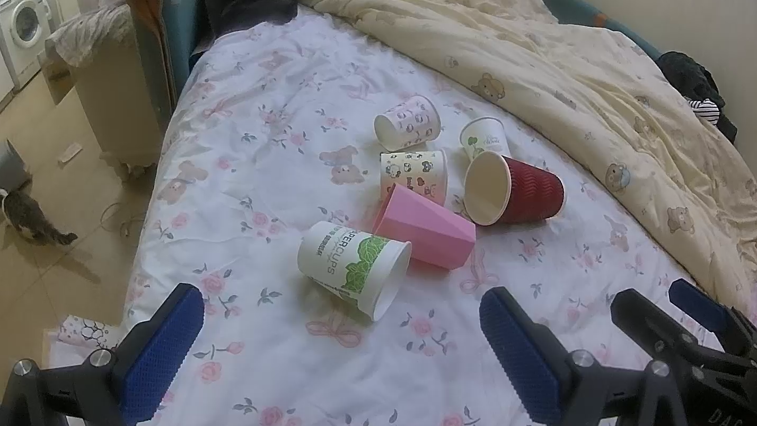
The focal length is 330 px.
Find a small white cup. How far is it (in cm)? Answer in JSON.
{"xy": [411, 123], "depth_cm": 41.0}
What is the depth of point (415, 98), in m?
0.427
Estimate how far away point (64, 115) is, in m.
1.172
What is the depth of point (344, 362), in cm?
24.3
